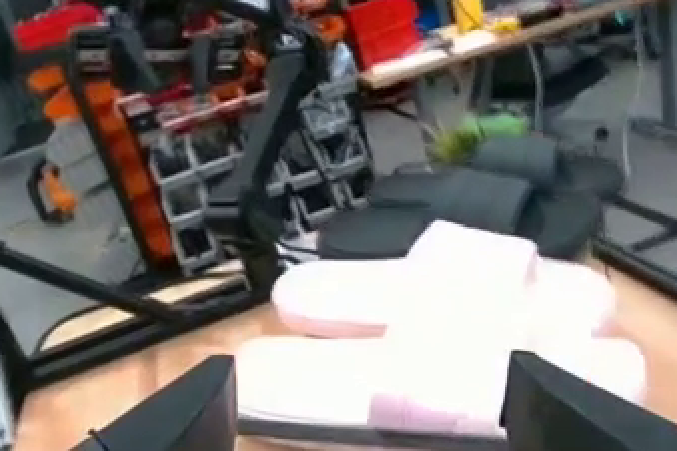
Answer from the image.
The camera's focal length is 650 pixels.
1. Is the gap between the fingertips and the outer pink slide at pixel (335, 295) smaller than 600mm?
yes
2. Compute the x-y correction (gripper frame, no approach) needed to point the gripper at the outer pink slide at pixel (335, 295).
right 12mm and down 139mm
